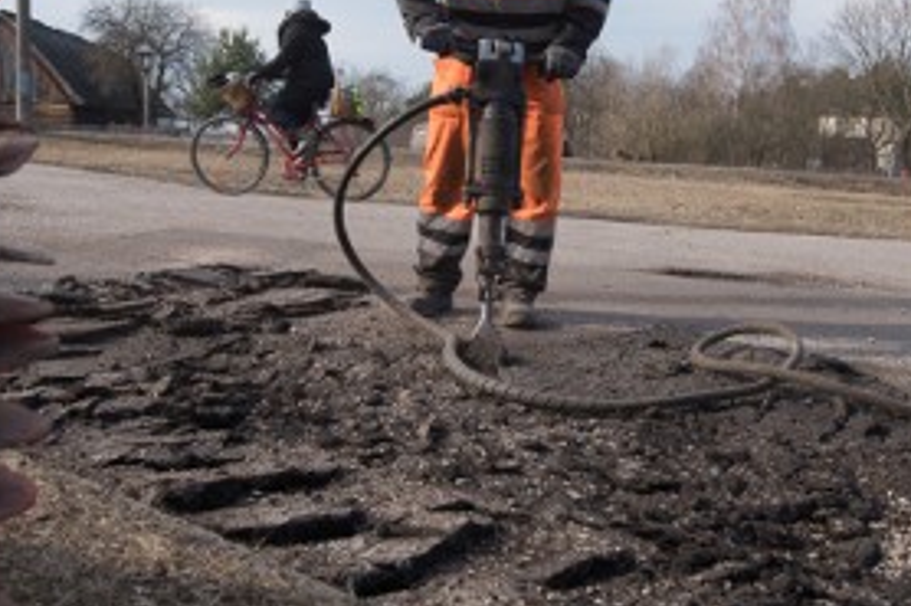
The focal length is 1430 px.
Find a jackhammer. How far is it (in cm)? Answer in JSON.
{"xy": [493, 181], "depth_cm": 479.4}
